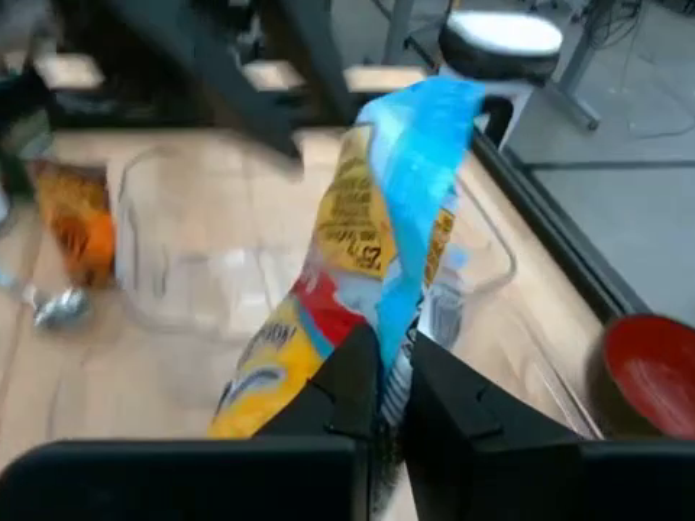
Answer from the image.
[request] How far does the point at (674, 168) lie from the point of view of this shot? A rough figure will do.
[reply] Close to 253 cm.
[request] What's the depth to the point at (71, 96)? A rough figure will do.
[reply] I'd estimate 52 cm.
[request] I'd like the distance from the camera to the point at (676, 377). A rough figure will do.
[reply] Estimated at 35 cm.
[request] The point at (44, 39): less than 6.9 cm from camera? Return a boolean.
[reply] False
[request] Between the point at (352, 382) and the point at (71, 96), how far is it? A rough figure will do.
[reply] approx 58 cm
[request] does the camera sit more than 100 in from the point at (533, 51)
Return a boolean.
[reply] False
